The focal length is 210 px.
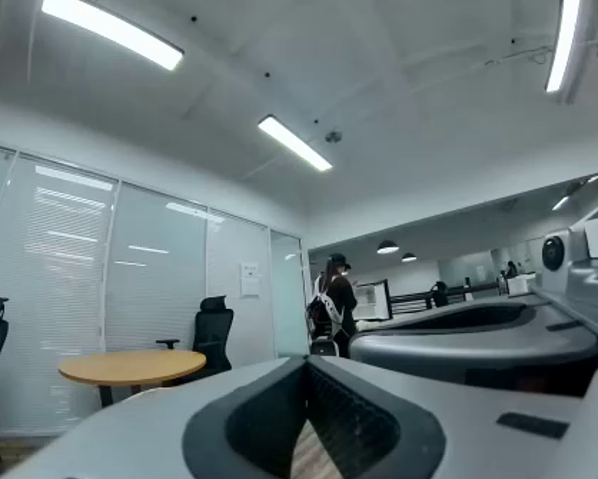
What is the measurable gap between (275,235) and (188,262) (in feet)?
5.183

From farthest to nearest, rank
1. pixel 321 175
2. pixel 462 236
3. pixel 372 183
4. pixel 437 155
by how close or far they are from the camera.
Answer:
pixel 462 236, pixel 321 175, pixel 372 183, pixel 437 155

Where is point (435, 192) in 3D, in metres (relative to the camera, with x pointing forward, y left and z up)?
(2.803, -1.979, 0.697)

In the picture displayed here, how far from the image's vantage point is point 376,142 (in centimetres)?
345.4

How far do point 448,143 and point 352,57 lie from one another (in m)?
1.896

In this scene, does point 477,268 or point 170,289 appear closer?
point 170,289

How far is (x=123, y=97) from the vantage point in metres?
1.900

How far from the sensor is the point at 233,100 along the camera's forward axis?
2483 millimetres

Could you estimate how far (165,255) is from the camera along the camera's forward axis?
2.053 metres

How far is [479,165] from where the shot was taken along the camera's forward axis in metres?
2.429

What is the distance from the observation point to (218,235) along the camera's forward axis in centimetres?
265.1

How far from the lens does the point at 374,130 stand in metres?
3.272

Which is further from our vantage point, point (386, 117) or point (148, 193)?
point (386, 117)

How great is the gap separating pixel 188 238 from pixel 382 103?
3.171 m

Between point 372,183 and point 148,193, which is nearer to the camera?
point 148,193

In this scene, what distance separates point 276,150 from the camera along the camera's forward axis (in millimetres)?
3459

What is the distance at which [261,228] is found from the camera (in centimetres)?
330.9

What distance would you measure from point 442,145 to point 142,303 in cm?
436.9

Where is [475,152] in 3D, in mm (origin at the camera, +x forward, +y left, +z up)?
(2491, -2540, 1279)

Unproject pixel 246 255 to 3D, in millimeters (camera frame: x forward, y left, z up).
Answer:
(2948, 727, -218)

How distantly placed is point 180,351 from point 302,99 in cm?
320.0

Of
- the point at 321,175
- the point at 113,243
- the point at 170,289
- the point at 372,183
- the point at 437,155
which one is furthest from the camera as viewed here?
the point at 321,175

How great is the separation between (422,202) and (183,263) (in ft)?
10.707
